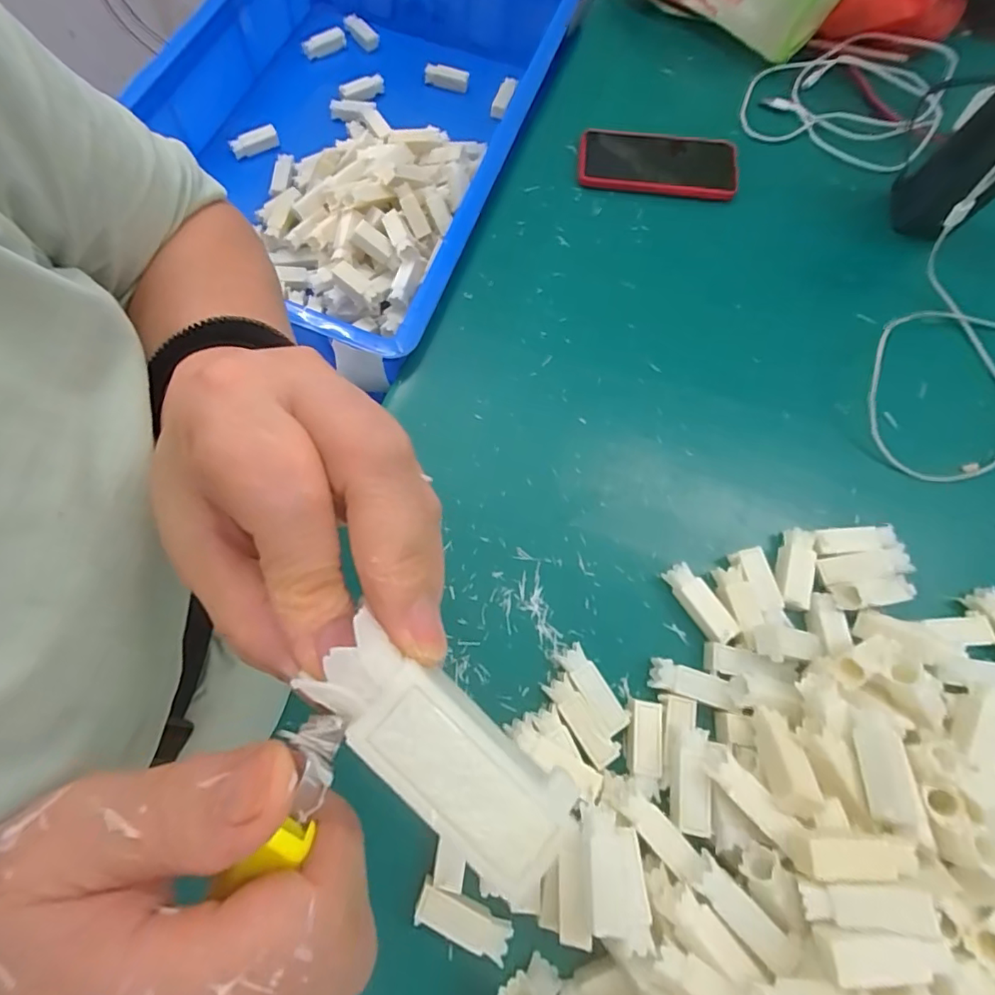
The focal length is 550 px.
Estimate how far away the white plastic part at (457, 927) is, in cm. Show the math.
Edge pixels: (417, 900), (508, 946)
Actual span across the line of sight ≈ 6.6 cm
Span in pixels = √((508 - 417)² + (946 - 900)²) = 102 px
Distance = focal length · actual span / span in pixels = 550 · 6.6 / 102 = 35.6 cm
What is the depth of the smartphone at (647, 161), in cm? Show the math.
Edge pixels: (577, 159), (738, 172)
Actual span across the line of sight ≈ 17.8 cm
Span in pixels = √((738 - 577)² + (172 - 159)²) = 162 px
Distance = focal length · actual span / span in pixels = 550 · 17.8 / 162 = 60.4 cm
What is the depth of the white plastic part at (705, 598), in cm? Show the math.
Edge pixels: (671, 567), (730, 642)
Actual span across the line of sight ≈ 7.5 cm
Span in pixels = √((730 - 671)² + (642 - 567)²) = 95 px
Distance = focal length · actual span / span in pixels = 550 · 7.5 / 95 = 43.4 cm
